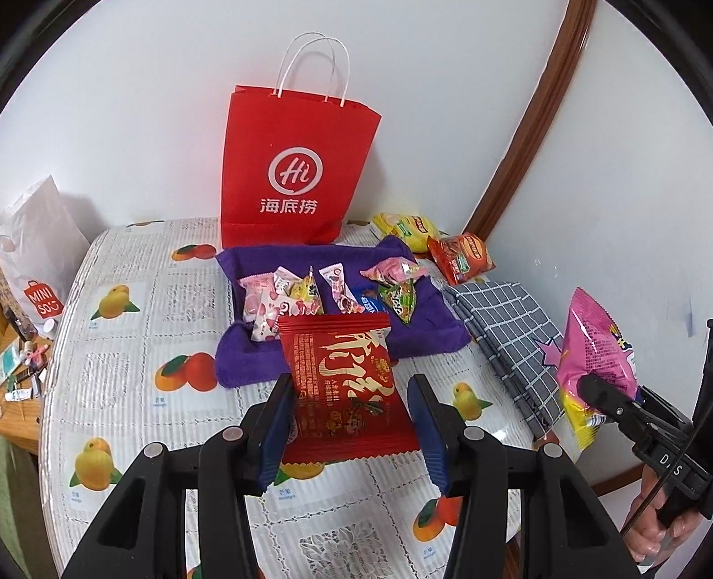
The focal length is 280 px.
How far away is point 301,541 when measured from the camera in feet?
0.595

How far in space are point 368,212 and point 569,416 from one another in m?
0.612

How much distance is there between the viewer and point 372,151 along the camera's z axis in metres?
0.549

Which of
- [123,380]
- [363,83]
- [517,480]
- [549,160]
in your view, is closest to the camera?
[517,480]

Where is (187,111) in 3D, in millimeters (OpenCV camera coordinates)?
(-287, -316, 344)

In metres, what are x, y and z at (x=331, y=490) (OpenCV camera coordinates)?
(-0.025, 0.205, 0.233)

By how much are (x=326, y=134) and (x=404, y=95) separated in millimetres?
237

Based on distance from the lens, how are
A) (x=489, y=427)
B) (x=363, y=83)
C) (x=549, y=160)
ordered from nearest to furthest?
(x=489, y=427), (x=363, y=83), (x=549, y=160)

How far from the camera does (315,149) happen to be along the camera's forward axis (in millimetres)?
384

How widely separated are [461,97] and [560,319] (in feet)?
1.972

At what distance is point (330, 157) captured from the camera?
0.403 m

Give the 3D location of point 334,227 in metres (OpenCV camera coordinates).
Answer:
(-0.041, -0.119, 0.522)

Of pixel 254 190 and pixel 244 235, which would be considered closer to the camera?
pixel 254 190

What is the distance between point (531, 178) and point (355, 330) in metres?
0.779

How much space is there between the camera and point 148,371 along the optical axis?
25.9 cm

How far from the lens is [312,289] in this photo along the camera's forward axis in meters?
0.366

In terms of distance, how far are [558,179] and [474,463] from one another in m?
0.784

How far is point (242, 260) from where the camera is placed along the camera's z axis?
41.4 cm

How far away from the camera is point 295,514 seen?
0.661ft

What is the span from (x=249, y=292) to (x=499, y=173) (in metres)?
0.731

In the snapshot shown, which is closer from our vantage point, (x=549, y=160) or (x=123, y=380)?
(x=123, y=380)

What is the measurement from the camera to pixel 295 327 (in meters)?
0.130

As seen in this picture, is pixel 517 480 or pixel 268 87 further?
pixel 268 87
